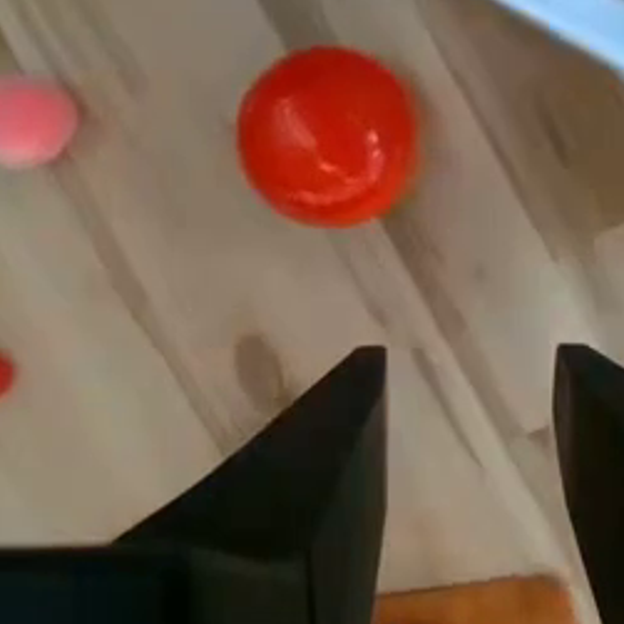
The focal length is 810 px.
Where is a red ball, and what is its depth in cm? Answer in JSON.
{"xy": [329, 133], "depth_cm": 22.5}
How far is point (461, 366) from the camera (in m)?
0.27
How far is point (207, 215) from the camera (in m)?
0.28
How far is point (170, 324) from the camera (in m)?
0.29
